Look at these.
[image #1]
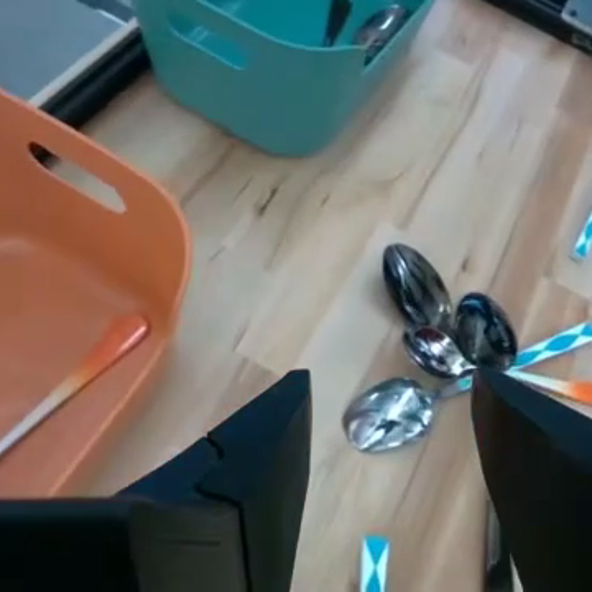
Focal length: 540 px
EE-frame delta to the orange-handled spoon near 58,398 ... left: 17.4 cm, down: 10.0 cm, forward: 16.8 cm
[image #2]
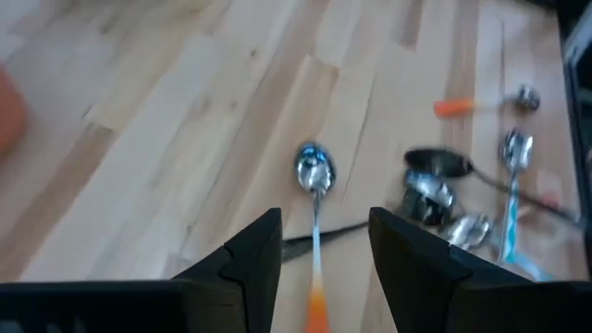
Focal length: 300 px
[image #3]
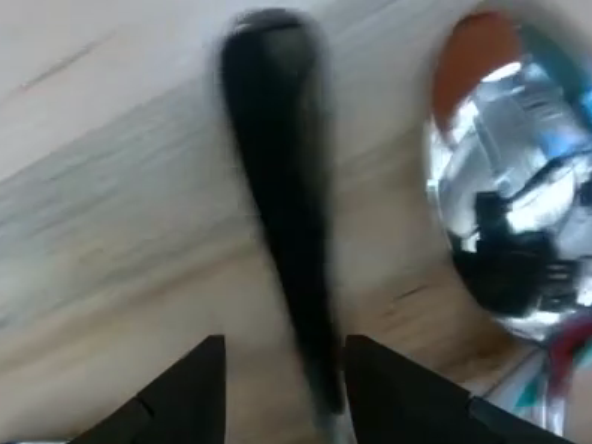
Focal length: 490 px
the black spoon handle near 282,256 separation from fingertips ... 2.3 cm
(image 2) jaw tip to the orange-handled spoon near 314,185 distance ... 17.9 cm
